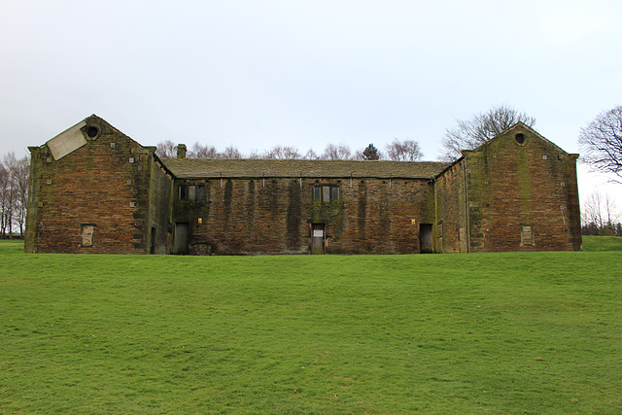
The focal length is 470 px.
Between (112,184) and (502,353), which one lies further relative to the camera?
(112,184)

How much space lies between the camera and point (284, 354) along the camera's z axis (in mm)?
9820

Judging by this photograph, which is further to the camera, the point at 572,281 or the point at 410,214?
the point at 410,214

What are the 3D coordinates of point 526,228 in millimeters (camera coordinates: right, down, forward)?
(12399, 1232, 27000)

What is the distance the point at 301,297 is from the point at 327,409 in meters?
7.08

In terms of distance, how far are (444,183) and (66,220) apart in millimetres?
22980

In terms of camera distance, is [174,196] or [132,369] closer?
[132,369]

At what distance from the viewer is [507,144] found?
91.1 ft

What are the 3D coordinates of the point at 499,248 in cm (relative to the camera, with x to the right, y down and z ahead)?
(1061, 230, 2644)

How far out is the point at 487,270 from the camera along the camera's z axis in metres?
18.5

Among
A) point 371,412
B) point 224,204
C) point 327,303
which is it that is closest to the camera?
point 371,412

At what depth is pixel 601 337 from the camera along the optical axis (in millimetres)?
11156

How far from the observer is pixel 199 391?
7992 millimetres

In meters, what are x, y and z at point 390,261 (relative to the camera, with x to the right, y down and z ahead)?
(3.42, 2.35, 20.23)

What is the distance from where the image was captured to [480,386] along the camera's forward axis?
8.35 meters

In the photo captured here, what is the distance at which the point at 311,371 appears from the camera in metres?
8.93

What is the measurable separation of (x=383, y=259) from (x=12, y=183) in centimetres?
5216

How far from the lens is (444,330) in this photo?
11.6 meters

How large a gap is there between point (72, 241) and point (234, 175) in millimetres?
10972

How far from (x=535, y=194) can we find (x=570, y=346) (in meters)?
18.9

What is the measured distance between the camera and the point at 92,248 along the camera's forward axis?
25.5 meters

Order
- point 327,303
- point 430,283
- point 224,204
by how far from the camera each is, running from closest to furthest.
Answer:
point 327,303 → point 430,283 → point 224,204

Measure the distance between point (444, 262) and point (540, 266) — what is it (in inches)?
147
